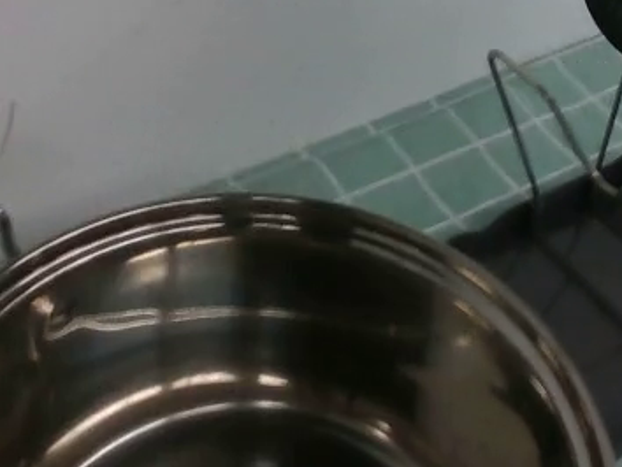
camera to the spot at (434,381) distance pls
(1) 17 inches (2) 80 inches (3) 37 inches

1

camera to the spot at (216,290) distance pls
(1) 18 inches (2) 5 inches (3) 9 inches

1

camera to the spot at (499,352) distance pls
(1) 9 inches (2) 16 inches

2

